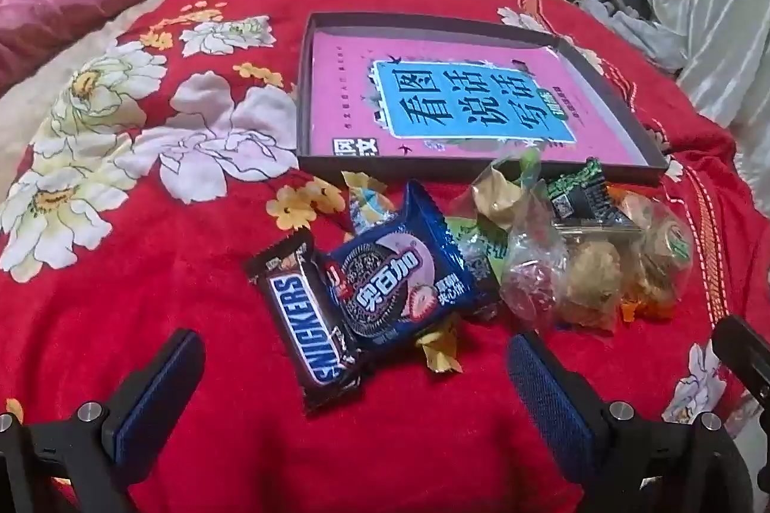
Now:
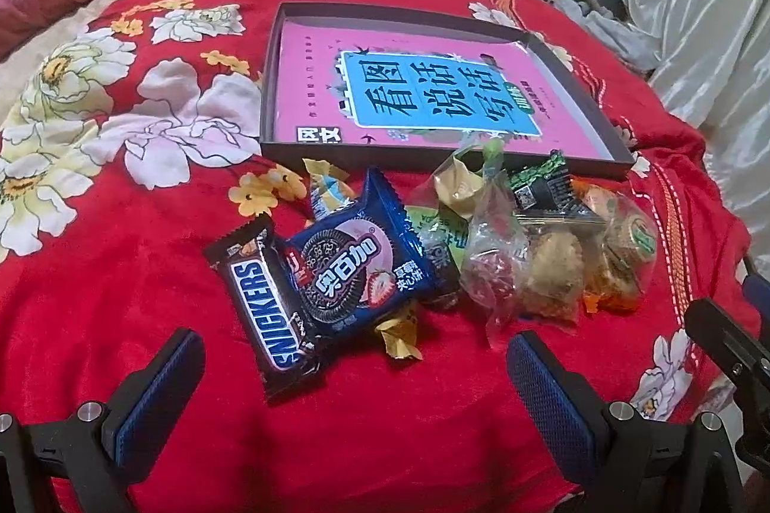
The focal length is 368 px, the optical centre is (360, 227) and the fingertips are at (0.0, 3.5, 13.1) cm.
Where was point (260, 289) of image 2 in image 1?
[301, 304]
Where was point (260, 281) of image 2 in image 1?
[300, 295]
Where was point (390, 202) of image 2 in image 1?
[431, 215]
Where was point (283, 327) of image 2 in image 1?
[324, 341]
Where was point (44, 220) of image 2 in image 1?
[78, 233]
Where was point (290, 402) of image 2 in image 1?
[329, 416]
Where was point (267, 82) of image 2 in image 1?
[301, 93]
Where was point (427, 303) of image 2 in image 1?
[468, 316]
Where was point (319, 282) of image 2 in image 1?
[360, 296]
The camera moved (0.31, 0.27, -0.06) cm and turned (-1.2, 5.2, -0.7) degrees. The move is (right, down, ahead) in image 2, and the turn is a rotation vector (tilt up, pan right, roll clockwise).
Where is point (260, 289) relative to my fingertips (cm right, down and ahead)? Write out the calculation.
In image 1: (301, 304)
Lens distortion: small
Corrected for the turn = (301, 304) rotated by (1.2, -5.2, 0.7) degrees = (266, 296)
Disparity in y = 296 − 289 = 7 px, too small to triangulate
Depth by eye ≈ 16.1 cm
Right of the camera ≈ -4.5 cm
Down from the camera ≈ 2.8 cm
Offset = (right, down, depth) − fingertips = (-4.5, 2.8, 16.1) − (0.0, 3.5, 13.1) = (-4.5, -0.7, 3.0) cm
Between the fingers? no
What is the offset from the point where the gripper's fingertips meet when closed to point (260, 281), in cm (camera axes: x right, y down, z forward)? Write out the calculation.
In image 1: (300, 295)
Lens distortion: small
Corrected for the turn = (300, 295) rotated by (1.2, -5.2, 0.7) degrees = (265, 287)
Disparity in y = 287 − 281 = 6 px, too small to triangulate
Depth by eye ≈ 16.3 cm
Right of the camera ≈ -4.6 cm
Down from the camera ≈ 2.4 cm
Offset = (right, down, depth) − fingertips = (-4.6, 2.4, 16.3) − (0.0, 3.5, 13.1) = (-4.6, -1.1, 3.2) cm
Between the fingers? no
